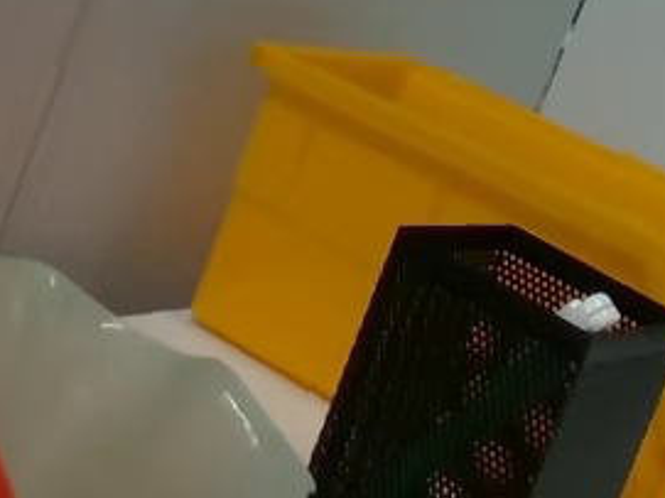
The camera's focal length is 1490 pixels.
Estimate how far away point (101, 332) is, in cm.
43.7
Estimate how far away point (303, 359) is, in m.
0.584
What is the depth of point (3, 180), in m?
0.561
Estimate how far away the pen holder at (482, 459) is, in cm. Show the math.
Physical size ≈ 9.4 cm
Opposite edges: (340, 382), (620, 496)
Apparent size = √((620 - 340)² + (496 - 382)²) = 302 px
Distance = focal length × physical size / apparent size = 1490 × 9.4 / 302 = 46.4 cm
